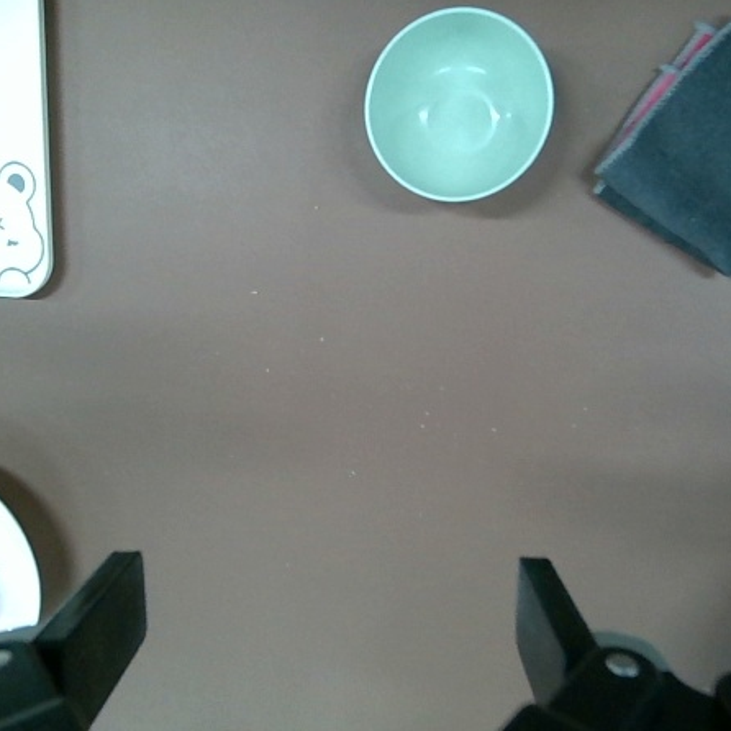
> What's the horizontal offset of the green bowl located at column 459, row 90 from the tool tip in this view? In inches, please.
right by 2.8 in
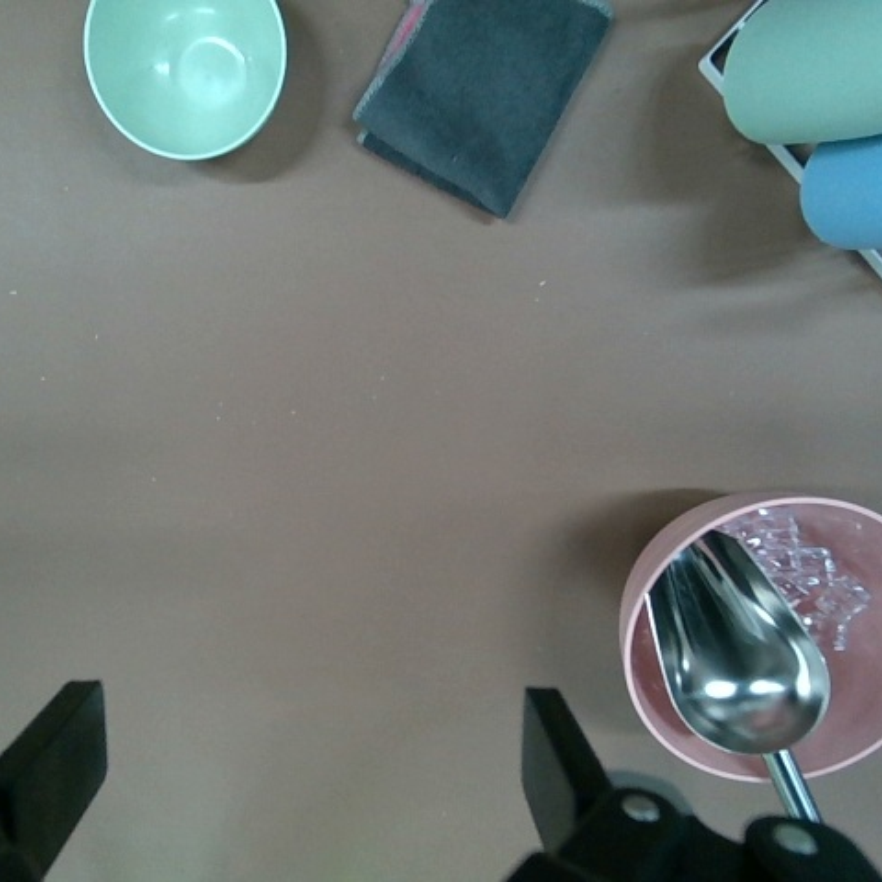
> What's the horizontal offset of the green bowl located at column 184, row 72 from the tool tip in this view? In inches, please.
left by 4.1 in
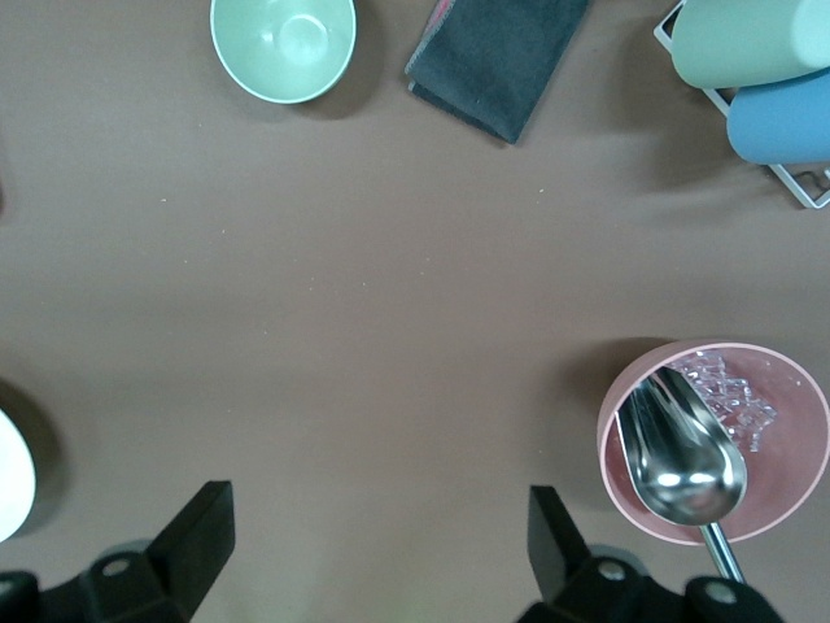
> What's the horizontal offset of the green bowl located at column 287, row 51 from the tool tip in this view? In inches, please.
left by 4.1 in
